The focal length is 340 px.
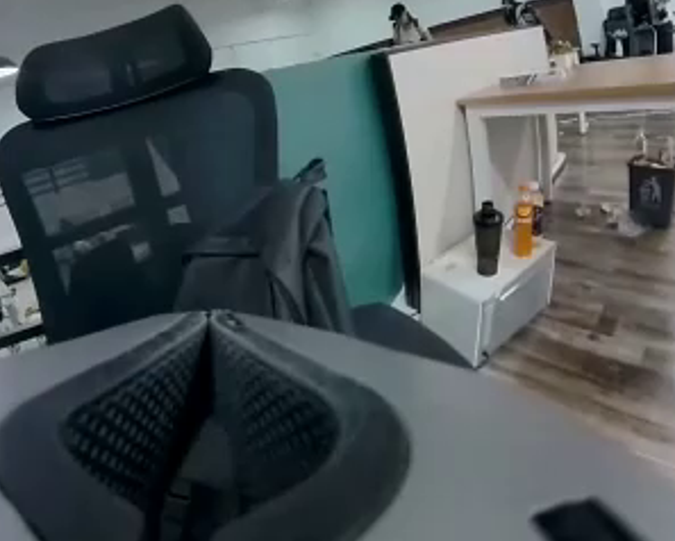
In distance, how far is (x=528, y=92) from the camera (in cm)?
106.9

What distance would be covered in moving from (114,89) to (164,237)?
10.64 inches

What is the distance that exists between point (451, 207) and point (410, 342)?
96.9 cm

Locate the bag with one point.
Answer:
[269,244]

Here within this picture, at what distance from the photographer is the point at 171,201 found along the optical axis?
1.639ft

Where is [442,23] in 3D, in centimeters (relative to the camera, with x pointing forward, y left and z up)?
(452.5, -186.9, 349.7)

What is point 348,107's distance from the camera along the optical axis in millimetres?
883

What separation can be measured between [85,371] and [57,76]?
0.596 m

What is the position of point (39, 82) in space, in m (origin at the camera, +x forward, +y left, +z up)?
(0.353, 0.473, 0.278)

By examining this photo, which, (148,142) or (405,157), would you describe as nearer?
(148,142)

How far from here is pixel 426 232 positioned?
120.4cm

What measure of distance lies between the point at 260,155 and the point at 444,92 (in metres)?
0.877

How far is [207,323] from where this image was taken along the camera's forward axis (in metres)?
0.106

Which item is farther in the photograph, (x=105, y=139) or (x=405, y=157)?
(x=405, y=157)

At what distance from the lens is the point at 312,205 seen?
324 mm

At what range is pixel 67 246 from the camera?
457mm

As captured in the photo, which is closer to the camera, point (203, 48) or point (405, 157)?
point (203, 48)

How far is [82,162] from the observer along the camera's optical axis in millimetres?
433
